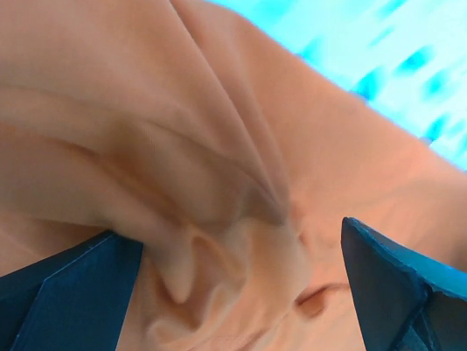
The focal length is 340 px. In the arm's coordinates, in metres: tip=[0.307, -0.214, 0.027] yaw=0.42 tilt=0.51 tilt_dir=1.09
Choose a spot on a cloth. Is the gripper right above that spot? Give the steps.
Cloth: at (140, 112)
Where the gripper would land: (238, 220)
Error right in the image ≈ -0.032 m
Error up in the image ≈ 0.055 m
Image right, in the arm's axes = (cos(yaw), sin(yaw)) = (cos(0.42), sin(0.42)) = (0.913, 0.408)
Image up, in the arm's axes = (-sin(yaw), cos(yaw)) = (-0.408, 0.913)
Move = error right × image right + error up × image up = -0.032 × (0.913, 0.408) + 0.055 × (-0.408, 0.913) = (-0.052, 0.037) m
Goal = tip + move = (0.307, -0.214) + (-0.052, 0.037) = (0.255, -0.177) m
Distance to move = √((-0.052)² + 0.037²) = 0.064 m
Lined up (within 0.02 m)? 0.064 ≥ 0.02, so no
